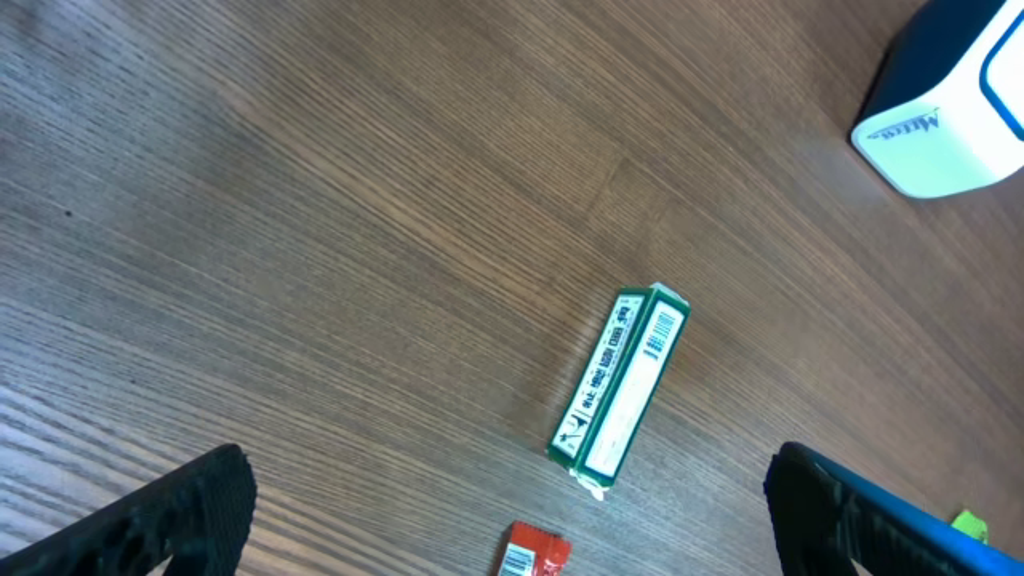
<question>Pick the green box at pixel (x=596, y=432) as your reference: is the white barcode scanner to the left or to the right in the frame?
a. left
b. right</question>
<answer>b. right</answer>
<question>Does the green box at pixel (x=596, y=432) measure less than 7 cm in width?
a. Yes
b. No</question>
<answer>a. Yes</answer>
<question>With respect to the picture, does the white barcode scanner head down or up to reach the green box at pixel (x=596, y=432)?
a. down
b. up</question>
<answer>a. down</answer>
